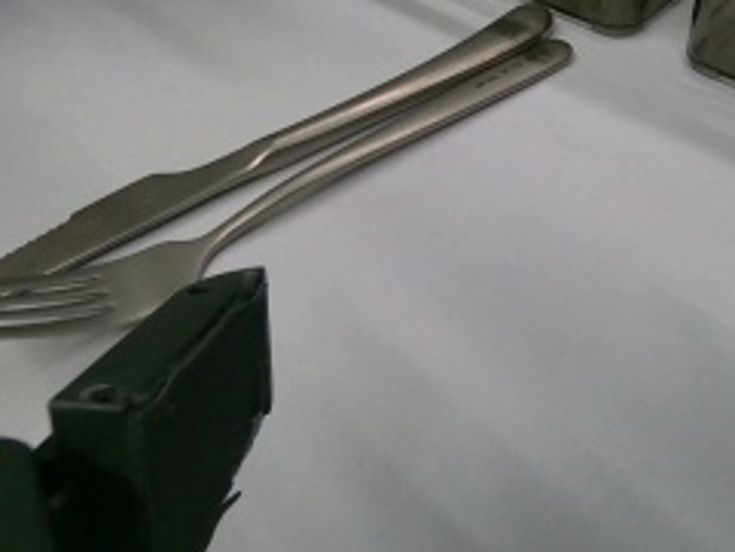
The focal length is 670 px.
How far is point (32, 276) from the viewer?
0.609ft

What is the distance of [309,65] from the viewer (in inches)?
9.01

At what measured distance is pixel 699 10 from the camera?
0.181 metres

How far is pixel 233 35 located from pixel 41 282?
0.119 meters

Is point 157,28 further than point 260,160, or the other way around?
point 157,28

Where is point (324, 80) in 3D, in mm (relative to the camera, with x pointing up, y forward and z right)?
(65, 222, -13)

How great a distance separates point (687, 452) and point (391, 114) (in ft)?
0.421

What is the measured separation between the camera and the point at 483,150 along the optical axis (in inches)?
7.40

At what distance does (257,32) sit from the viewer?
0.249m

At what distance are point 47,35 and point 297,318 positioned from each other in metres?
0.188

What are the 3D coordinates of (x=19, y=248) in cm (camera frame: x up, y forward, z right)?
(0.8, 19.6, -9.4)

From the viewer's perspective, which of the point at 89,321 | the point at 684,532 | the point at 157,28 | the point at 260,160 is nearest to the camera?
the point at 684,532

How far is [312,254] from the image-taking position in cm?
17.7

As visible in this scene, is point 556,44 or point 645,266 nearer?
point 645,266

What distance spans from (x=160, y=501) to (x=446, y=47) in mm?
189

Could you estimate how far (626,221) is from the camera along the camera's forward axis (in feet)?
0.531

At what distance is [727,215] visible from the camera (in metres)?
0.157
